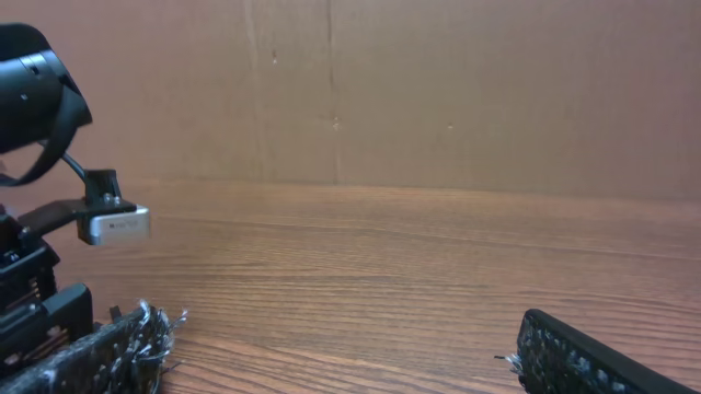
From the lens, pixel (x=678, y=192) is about 0.54m away.
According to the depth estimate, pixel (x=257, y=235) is 0.51m from the camera.
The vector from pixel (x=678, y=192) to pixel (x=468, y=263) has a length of 0.39m.
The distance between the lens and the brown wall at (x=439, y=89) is 0.56m.
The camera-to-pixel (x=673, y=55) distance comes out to 0.48m.
